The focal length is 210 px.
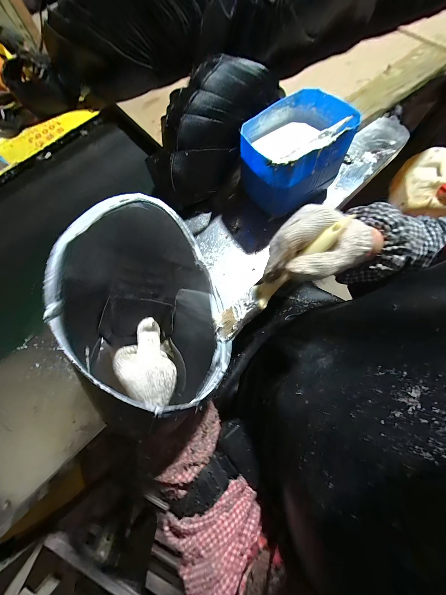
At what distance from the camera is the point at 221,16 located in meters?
0.46

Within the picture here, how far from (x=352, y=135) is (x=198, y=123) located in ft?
0.88

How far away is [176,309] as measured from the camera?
277 millimetres

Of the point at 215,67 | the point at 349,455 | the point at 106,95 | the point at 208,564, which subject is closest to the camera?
the point at 349,455

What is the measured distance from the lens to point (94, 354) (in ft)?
0.67

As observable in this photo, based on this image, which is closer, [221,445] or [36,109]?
[221,445]

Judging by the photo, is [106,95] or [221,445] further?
[106,95]

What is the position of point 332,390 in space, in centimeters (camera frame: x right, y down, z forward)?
(11.1, 9.4, 21.0)

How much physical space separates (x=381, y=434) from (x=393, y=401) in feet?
0.10

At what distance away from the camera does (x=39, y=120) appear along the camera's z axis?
603mm

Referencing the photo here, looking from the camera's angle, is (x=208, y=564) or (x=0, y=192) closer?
(x=208, y=564)

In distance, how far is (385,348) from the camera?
208 millimetres

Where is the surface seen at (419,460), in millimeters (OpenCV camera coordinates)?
(125, 104, 131)

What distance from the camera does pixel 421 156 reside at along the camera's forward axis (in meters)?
0.98

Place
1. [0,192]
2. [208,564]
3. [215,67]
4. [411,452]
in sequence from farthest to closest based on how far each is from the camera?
[0,192] > [215,67] > [208,564] > [411,452]

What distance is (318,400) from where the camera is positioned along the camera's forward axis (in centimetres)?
20.9

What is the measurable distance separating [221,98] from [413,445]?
1.681 ft

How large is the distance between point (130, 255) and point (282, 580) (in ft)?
1.08

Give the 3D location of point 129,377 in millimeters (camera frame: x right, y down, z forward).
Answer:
(-106, 90, 233)

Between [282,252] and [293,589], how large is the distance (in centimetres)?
26.4

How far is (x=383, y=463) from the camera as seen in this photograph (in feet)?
0.47

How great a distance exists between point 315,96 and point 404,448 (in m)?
0.54

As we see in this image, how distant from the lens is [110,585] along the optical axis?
39.0cm
